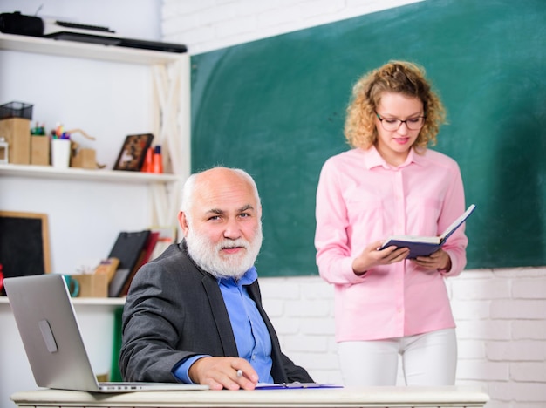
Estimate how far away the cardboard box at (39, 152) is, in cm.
450.4
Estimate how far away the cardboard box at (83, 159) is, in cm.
465.2
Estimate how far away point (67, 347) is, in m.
1.667
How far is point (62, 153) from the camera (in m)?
4.547
